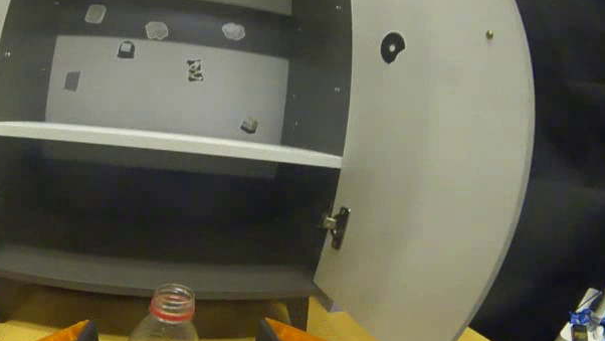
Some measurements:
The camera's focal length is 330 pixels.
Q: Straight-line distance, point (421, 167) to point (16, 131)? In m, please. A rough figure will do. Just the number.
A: 0.43
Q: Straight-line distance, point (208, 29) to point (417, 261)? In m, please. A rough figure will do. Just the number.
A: 0.59
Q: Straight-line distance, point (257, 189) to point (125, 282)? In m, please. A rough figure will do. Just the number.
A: 0.35
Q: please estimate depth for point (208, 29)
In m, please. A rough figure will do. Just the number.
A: 0.58
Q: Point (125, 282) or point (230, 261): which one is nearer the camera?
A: point (125, 282)
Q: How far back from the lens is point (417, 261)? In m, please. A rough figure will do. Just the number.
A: 0.29
